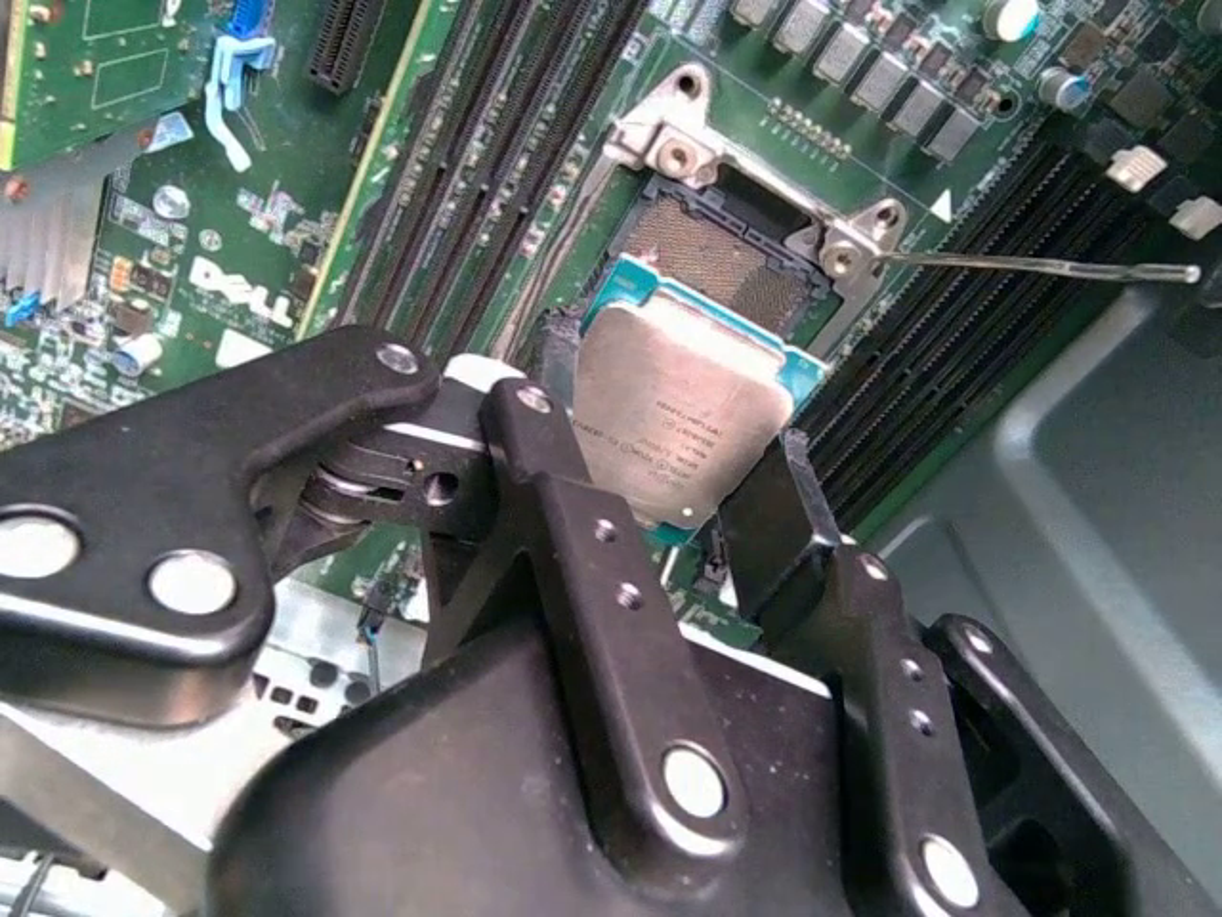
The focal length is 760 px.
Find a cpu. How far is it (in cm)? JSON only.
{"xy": [678, 402], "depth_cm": 14.3}
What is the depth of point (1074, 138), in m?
0.154
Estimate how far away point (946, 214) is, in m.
0.178
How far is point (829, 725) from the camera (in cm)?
8.7
